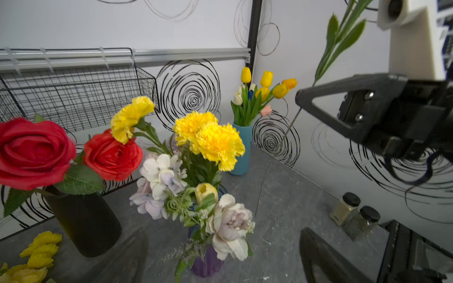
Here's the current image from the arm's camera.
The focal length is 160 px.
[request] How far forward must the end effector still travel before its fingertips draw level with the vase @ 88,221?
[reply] 18.9 centimetres.
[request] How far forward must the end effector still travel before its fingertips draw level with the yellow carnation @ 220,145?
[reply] 11.7 centimetres.
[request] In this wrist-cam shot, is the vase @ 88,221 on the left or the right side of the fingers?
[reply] Left.
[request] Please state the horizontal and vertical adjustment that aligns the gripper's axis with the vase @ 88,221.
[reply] Left 31.6 centimetres, down 23.0 centimetres.
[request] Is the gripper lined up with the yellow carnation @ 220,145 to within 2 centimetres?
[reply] Yes.
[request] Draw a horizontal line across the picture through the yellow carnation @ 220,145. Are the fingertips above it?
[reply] No.
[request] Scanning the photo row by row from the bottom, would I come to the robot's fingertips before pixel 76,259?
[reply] No.
